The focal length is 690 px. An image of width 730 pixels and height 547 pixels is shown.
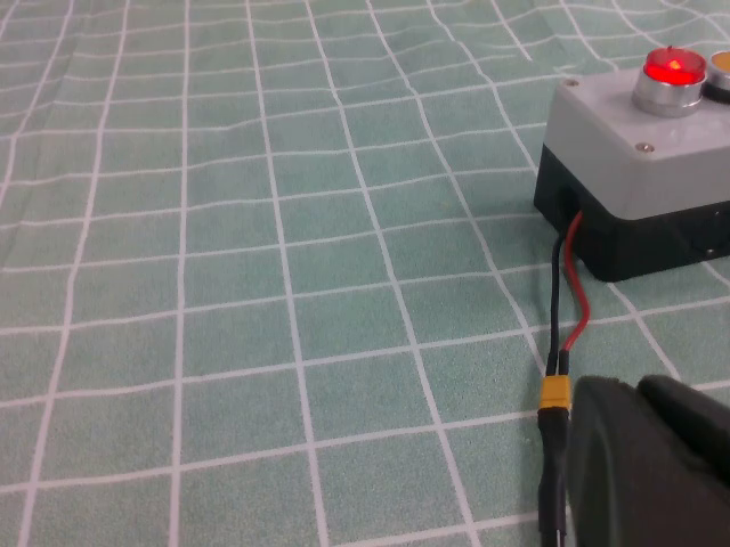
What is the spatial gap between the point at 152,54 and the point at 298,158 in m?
0.181

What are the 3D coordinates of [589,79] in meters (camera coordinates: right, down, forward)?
(0.105, -0.093, 0.317)

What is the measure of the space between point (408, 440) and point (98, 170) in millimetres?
246

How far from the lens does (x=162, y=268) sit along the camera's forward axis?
32.9 centimetres

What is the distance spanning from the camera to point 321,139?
410 mm

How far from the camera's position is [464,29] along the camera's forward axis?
20.25 inches

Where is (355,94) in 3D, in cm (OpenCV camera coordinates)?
(-0.1, -12.2, 45.0)

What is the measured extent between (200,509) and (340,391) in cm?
6.8

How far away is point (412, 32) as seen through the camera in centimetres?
51.3

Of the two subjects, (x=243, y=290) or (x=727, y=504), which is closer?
(x=727, y=504)

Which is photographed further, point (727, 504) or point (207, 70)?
point (207, 70)

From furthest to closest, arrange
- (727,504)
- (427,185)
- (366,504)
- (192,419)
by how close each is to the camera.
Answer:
1. (427,185)
2. (192,419)
3. (366,504)
4. (727,504)

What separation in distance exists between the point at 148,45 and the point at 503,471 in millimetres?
415

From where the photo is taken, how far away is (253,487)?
242mm

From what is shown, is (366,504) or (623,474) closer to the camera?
(623,474)

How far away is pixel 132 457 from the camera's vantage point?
0.829 feet

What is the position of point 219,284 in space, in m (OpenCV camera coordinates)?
(-0.064, 0.001, 0.320)

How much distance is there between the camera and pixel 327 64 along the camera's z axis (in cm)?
48.2

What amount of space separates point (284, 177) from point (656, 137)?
7.50 inches

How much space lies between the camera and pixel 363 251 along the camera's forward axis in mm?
334

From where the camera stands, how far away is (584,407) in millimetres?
103

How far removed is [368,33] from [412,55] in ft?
0.168

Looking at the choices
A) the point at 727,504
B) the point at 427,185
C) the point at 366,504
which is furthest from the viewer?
the point at 427,185
